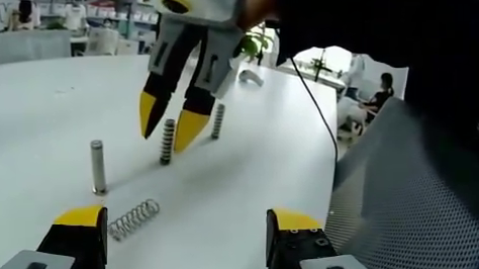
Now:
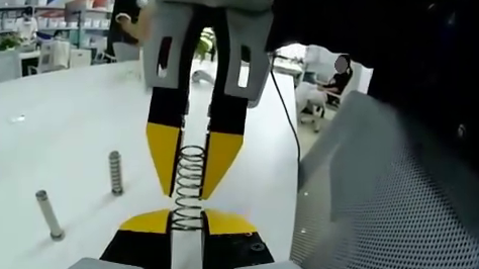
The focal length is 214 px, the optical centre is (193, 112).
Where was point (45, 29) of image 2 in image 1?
[94, 17]
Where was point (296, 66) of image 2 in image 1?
[339, 80]
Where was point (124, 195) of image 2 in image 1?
[171, 166]
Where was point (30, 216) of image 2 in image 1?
[72, 173]
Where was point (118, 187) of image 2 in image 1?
[167, 156]
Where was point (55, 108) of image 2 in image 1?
[104, 86]
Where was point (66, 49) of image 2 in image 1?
[114, 37]
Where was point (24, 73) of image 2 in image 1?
[72, 54]
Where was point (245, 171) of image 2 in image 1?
[285, 162]
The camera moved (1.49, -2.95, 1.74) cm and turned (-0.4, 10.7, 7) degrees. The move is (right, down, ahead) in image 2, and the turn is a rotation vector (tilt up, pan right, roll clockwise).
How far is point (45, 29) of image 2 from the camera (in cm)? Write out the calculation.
Match in image 1: (94, 17)
Lens distortion: too large to triangulate
Estimated depth ~ 317.5 cm
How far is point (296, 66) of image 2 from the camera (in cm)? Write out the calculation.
Match in image 1: (339, 80)
Lens distortion: too large to triangulate
Estimated depth ~ 341.5 cm
